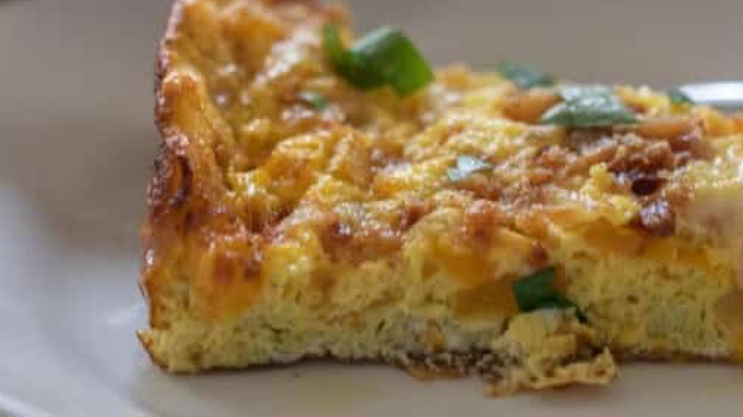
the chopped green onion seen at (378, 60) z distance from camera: 0.509 meters
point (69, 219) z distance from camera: 0.513 meters
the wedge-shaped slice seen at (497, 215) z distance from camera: 0.471 meters
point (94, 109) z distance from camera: 0.542 meters
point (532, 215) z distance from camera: 0.470 meters
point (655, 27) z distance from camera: 0.578 meters
